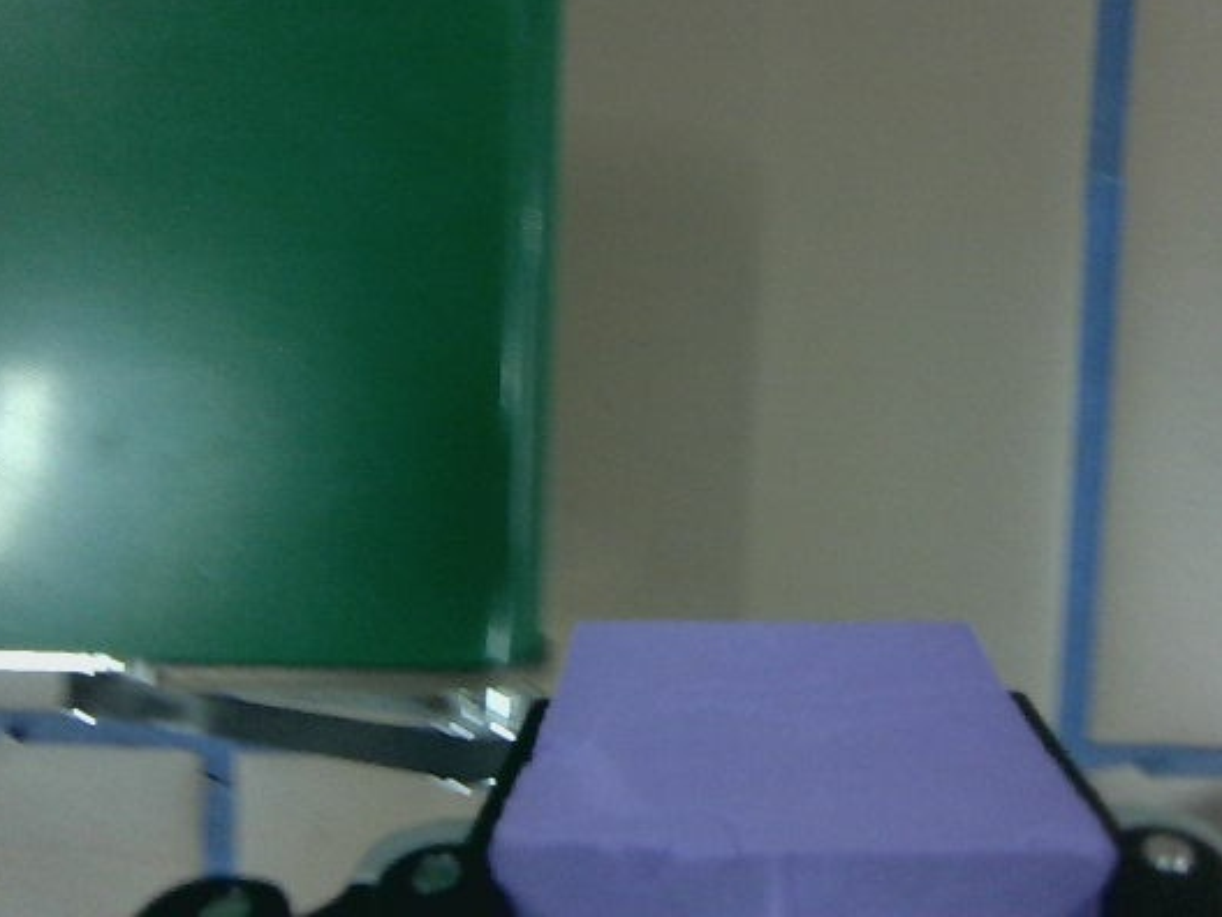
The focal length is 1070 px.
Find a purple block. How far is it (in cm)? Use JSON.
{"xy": [693, 790], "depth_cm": 12.2}
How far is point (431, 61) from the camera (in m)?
0.21
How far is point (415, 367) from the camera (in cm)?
21.9
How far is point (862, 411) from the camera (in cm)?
29.2
